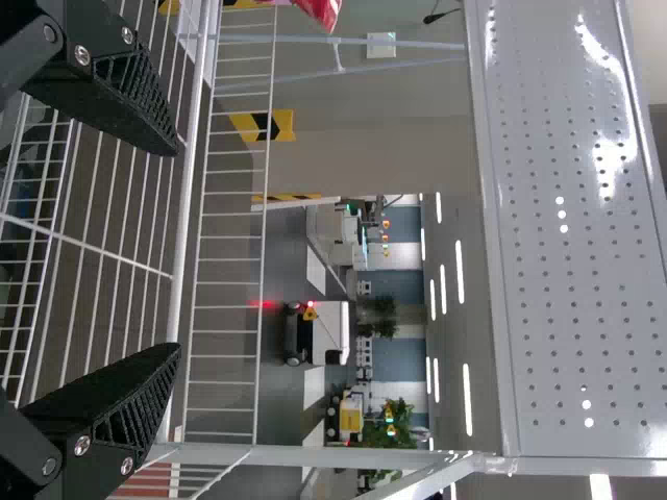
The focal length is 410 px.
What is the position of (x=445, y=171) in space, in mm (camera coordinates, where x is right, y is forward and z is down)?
(529, 2025, -377)

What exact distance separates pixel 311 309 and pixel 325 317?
0.674ft

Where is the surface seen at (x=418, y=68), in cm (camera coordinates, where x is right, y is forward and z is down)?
(32.2, 164.3, -72.3)

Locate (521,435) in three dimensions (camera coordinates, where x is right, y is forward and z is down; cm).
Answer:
(17.5, 39.0, 18.1)

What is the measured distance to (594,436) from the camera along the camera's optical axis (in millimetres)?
385

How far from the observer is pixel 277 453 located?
399mm

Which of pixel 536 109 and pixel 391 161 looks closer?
pixel 536 109

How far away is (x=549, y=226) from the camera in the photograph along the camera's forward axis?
43.6cm

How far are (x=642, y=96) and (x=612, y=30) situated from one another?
92mm

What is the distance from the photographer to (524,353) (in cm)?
40.7

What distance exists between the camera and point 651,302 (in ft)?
1.347

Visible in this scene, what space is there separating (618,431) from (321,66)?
1652mm

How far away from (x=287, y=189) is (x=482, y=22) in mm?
1807

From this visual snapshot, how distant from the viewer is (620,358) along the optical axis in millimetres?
400

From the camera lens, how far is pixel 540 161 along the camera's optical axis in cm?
45.4

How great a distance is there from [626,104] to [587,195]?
0.125 meters

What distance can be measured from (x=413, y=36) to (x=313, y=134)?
1.898ft

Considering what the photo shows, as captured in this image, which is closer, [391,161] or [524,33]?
[524,33]

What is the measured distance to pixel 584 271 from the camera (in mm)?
422

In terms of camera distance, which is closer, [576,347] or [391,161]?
[576,347]

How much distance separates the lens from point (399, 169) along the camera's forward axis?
6.576 feet
